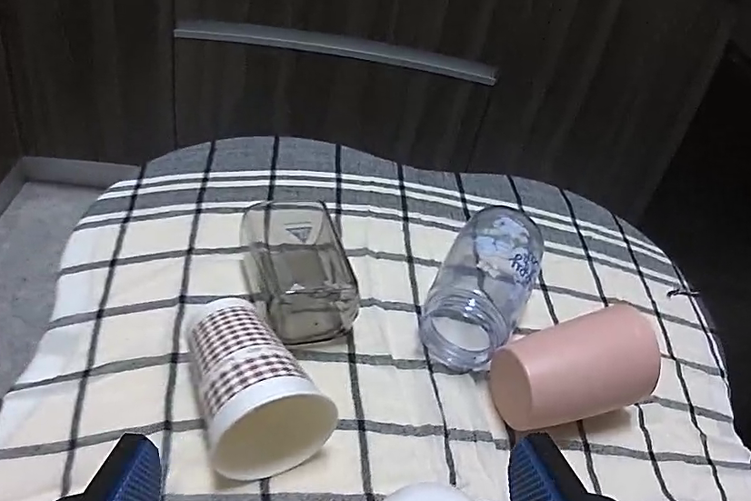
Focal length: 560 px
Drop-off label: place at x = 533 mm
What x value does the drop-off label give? The label gives an x value of 533 mm.
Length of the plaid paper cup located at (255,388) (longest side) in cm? 10.6
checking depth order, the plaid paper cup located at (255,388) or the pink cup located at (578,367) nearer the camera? plaid paper cup
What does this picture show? Several cups and clear containers lie on their sides on a checked cloth in front of dark wooden panels, with parts of a gripper at the bottom edge.
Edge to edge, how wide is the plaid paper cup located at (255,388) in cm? 6.3
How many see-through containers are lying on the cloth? Two
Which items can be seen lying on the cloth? A checked paper cup, a pink cup, a clear bottle or jar, a smoky see-through container and part of a white object
